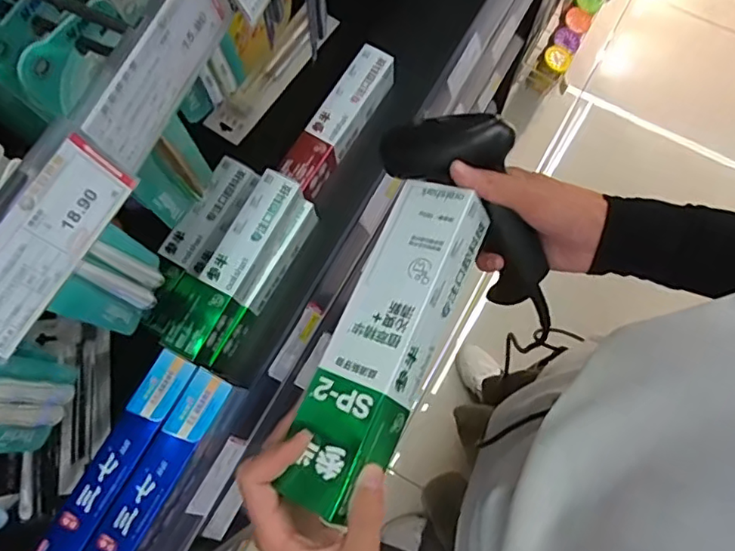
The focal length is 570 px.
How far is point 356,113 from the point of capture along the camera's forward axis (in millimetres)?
723

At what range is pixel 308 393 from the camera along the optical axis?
0.368m

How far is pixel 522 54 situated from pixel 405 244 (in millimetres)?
1149

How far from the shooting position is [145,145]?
274mm

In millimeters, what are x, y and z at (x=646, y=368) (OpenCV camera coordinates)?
(176, 59, 360)

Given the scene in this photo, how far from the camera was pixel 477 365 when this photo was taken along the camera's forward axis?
1397mm

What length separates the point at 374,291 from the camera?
1.255 ft

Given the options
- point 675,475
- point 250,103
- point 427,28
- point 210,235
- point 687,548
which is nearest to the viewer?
point 687,548

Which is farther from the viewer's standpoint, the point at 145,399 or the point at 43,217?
the point at 145,399

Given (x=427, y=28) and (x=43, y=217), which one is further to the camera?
(x=427, y=28)

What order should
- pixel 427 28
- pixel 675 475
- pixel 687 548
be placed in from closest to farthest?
pixel 687 548
pixel 675 475
pixel 427 28

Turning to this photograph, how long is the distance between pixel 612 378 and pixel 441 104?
530mm

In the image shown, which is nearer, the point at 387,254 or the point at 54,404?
the point at 387,254

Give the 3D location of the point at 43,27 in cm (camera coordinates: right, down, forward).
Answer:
(-17.3, -13.2, 30.5)

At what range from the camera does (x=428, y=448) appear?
1.368m

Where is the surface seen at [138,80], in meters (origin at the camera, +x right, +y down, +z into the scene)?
(-0.102, -0.087, 0.254)

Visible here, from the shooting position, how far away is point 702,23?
1686 mm

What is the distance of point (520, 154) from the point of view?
1572 millimetres

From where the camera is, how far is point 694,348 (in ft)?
1.129

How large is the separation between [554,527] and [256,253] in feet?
1.292

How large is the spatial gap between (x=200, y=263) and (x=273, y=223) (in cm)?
11.5

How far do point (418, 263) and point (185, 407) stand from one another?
1.074ft

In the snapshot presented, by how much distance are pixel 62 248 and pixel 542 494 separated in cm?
34.2
